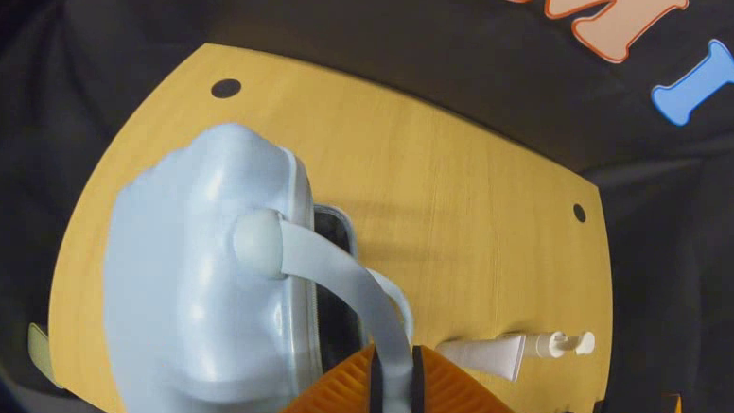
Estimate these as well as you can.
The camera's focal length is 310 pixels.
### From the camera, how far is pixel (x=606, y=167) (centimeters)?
59.5cm

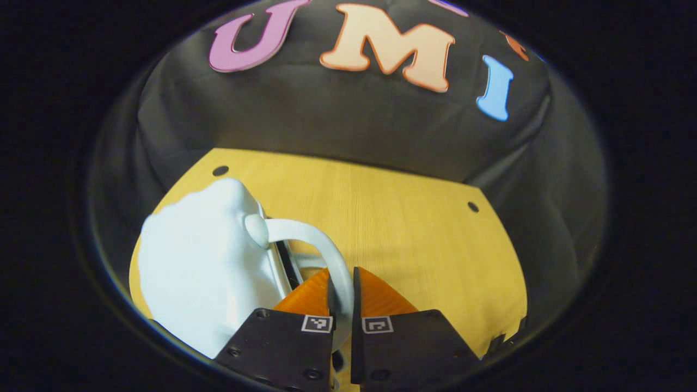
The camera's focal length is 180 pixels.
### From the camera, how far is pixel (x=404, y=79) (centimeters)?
33.2cm

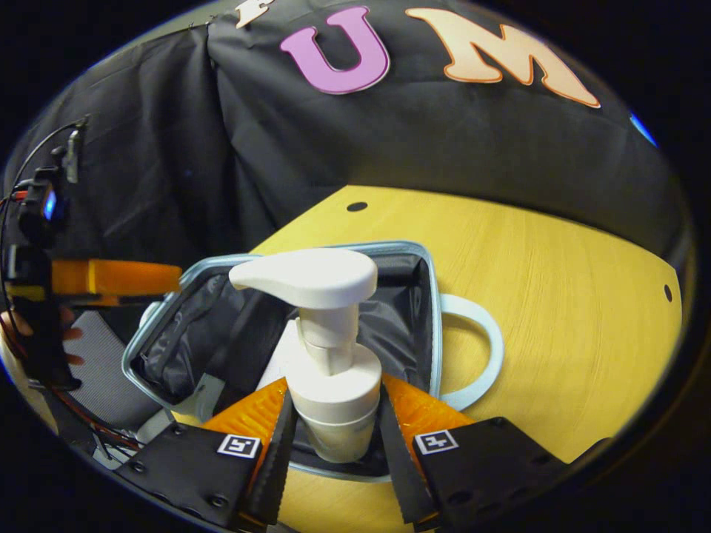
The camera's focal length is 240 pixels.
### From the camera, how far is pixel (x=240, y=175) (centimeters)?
80.0cm

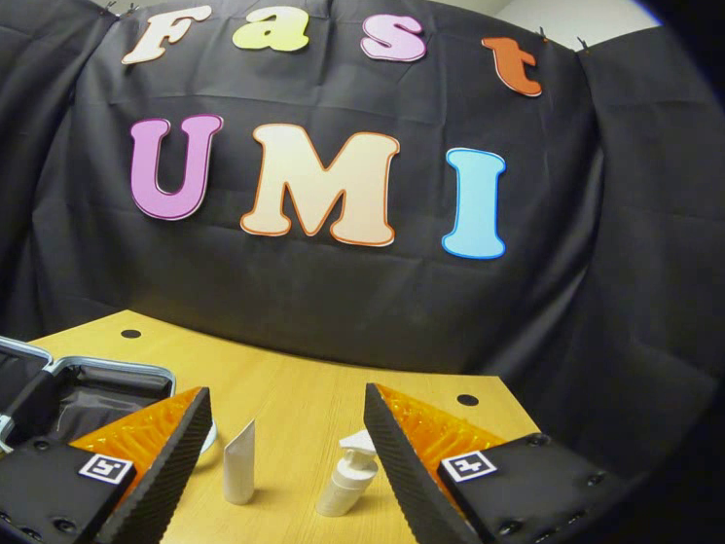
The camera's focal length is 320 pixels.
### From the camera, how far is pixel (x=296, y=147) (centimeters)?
70.1cm

